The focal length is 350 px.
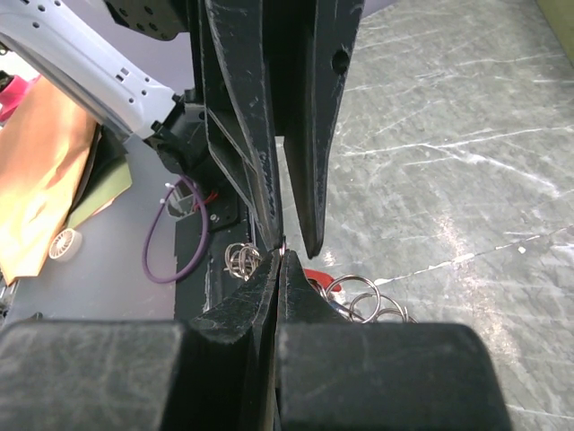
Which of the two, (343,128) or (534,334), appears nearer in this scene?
(534,334)

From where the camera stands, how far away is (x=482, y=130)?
0.423m

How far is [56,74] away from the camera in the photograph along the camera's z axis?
662 millimetres

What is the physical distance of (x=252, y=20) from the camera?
12.6 cm

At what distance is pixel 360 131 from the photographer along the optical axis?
505 mm

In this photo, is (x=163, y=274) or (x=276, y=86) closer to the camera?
(x=276, y=86)

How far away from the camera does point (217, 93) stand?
0.163 metres

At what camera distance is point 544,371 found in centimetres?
28.3

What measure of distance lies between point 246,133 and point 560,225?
338 millimetres

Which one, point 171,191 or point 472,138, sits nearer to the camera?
point 472,138

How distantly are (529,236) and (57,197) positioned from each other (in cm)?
80.3

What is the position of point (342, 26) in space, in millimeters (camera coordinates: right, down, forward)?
(19, -72, 135)

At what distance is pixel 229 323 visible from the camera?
0.075 metres

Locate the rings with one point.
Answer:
[359, 297]

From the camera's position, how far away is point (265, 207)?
14.9 cm

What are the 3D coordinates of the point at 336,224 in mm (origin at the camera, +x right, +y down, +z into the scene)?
(54, 14, 440)

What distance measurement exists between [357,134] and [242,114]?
39.2 cm

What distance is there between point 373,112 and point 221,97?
391mm
